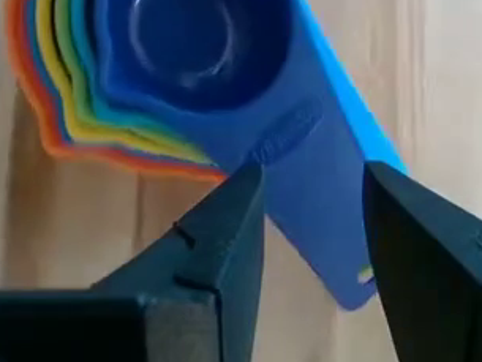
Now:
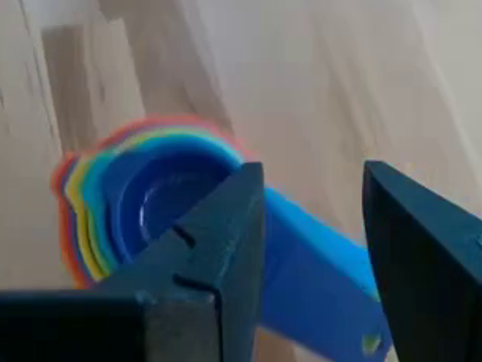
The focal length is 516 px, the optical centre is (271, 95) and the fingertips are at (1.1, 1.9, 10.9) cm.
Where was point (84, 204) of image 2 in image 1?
out of view
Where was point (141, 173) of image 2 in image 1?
out of view
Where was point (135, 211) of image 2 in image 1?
out of view
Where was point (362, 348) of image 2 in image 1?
[356, 275]
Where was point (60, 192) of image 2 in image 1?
out of view
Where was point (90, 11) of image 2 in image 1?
out of view
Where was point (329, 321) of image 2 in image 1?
[331, 231]
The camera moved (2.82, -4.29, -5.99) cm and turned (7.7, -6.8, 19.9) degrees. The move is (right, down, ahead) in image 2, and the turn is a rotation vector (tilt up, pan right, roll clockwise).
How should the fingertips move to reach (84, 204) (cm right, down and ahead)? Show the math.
In image 1: out of view, so can't triangulate
Estimated depth ≈ 19.3 cm
Right of the camera = (x - centre x) × depth / focal length = (84 - 271) × 19.3 / 516 = -7.0 cm
Down from the camera = (y - centre y) × depth / focal length = (204 - 95) × 19.3 / 516 = 4.1 cm
From the fingertips = (right, down, depth) - fingertips = (-7.0, 4.1, 19.3) - (1.1, 1.9, 10.9) = (-8.1, 2.2, 8.4) cm
If I closed now, would that point be between the fingertips? no
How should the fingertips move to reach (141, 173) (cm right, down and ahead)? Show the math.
In image 1: out of view, so can't triangulate
Estimated depth ≈ 20.0 cm
Right of the camera = (x - centre x) × depth / focal length = (141 - 271) × 20.0 / 516 = -5.0 cm
Down from the camera = (y - centre y) × depth / focal length = (173 - 95) × 20.0 / 516 = 3.0 cm
From the fingertips = (right, down, depth) - fingertips = (-5.0, 3.0, 20.0) - (1.1, 1.9, 10.9) = (-6.1, 1.1, 9.1) cm
If I closed now, would that point be between the fingertips? no
